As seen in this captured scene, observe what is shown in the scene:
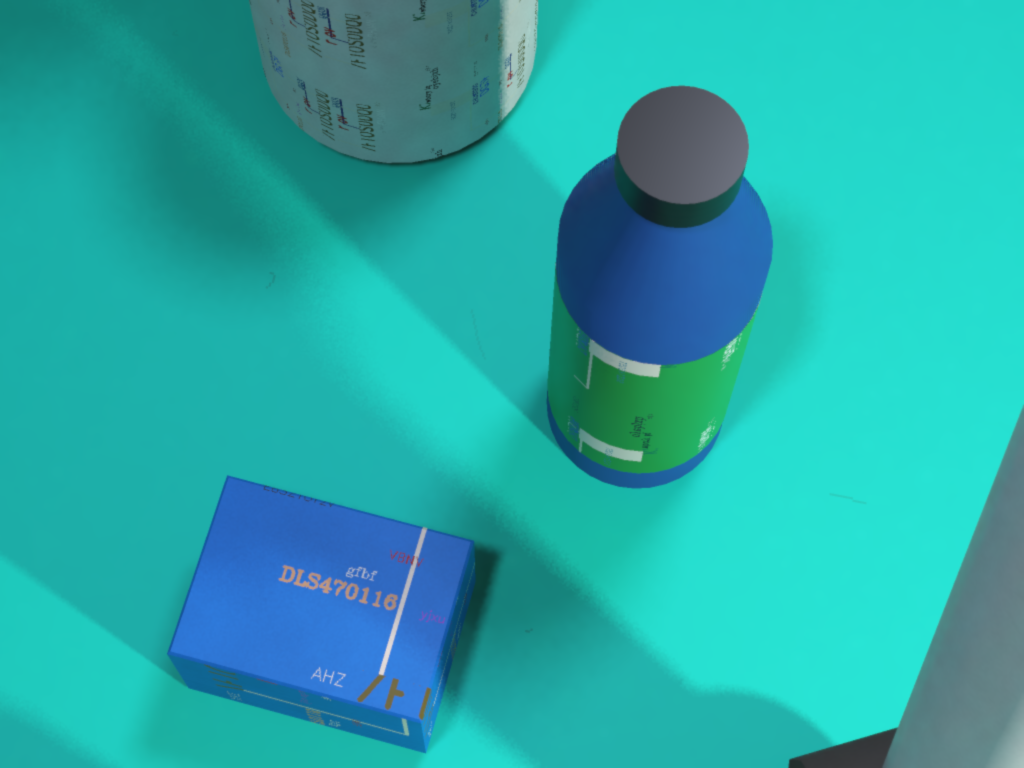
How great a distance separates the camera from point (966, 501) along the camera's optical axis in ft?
2.079

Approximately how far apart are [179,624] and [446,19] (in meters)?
0.182

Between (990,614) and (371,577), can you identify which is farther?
(371,577)

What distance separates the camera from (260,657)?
0.570 m

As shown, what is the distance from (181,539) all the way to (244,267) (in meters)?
0.089

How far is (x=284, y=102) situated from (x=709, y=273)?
0.205 metres

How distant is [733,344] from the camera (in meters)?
0.544

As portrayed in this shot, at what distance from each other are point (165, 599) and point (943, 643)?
327mm

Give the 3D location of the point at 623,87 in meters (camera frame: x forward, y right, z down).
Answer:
(0.682, 0.036, -0.095)

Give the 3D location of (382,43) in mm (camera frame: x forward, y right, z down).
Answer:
(595, -36, -96)

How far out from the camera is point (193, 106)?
678 mm

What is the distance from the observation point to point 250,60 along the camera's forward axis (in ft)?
2.244

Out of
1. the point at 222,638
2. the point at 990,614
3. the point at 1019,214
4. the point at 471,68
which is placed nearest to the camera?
the point at 990,614

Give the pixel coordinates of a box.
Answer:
[324,613]

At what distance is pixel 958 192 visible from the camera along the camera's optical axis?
66.9 centimetres

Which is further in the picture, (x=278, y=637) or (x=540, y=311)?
(x=540, y=311)

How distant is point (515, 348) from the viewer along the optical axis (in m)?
0.650

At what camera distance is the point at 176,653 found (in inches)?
22.45
